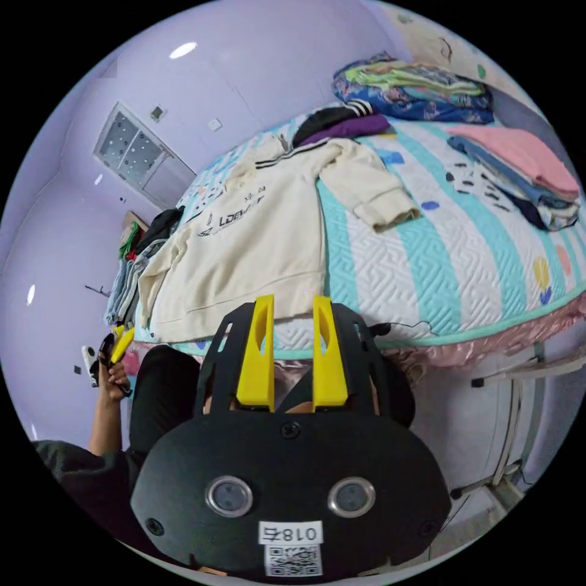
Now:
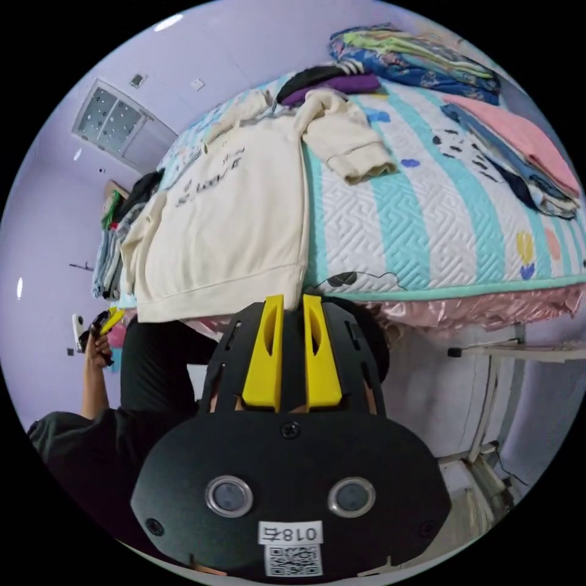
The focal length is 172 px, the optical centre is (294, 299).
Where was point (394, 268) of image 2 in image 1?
[428, 317]
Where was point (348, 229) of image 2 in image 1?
[380, 280]
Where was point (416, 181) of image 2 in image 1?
[439, 225]
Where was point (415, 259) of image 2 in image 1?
[447, 305]
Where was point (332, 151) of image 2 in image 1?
[356, 198]
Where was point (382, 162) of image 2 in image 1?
[407, 208]
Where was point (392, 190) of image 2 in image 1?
[419, 237]
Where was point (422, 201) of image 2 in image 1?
[448, 245]
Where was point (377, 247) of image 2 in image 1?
[410, 296]
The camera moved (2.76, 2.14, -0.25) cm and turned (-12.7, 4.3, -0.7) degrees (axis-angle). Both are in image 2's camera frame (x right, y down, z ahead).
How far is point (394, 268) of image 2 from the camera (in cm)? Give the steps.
In image 1: (428, 317)
Lens distortion: too large to triangulate
Estimated depth ≈ 19.2 cm
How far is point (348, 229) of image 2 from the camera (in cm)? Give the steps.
In image 1: (380, 280)
Lens distortion: too large to triangulate
Estimated depth ≈ 21.0 cm
